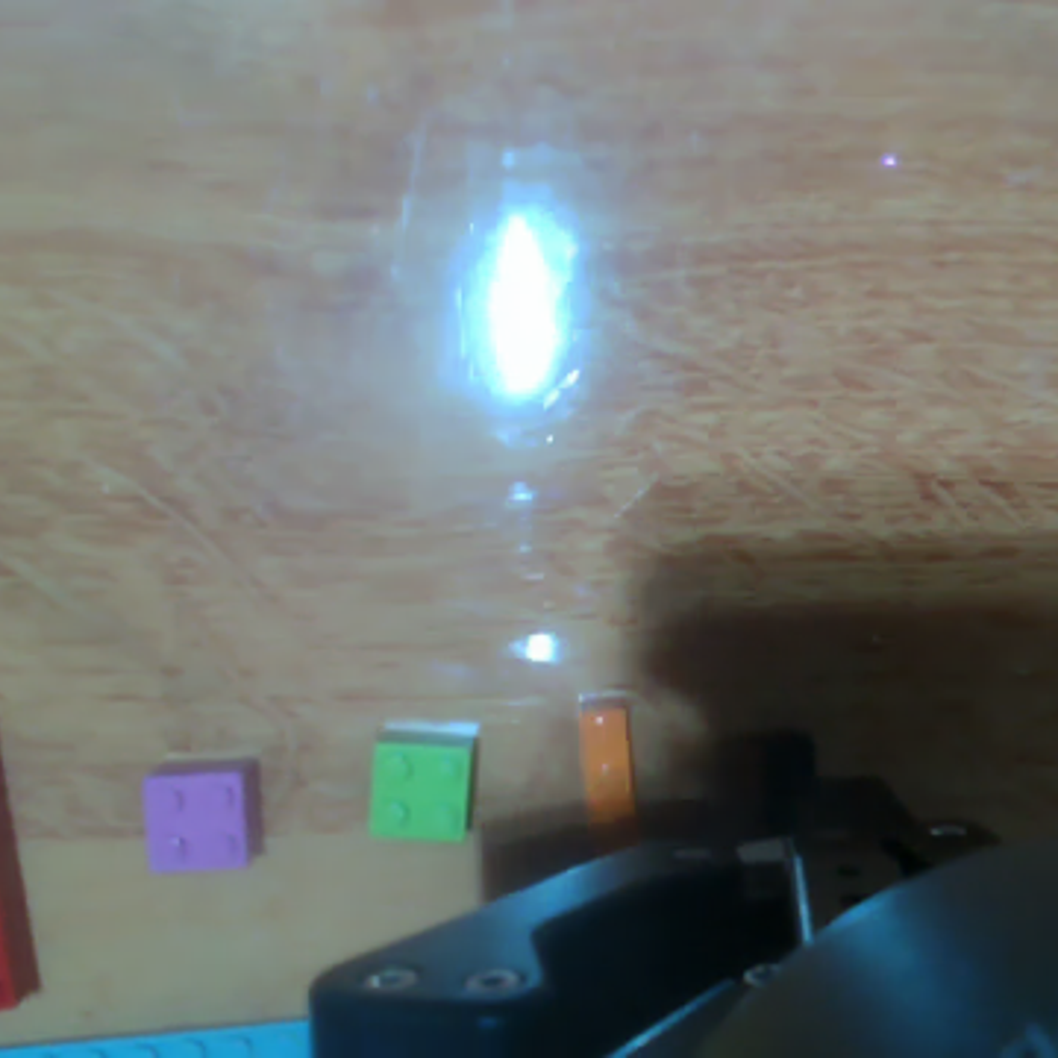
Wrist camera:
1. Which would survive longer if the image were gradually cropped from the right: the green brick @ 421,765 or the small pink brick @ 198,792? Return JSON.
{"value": "the small pink brick"}
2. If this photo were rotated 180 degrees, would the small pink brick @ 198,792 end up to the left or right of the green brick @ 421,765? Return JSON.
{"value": "right"}
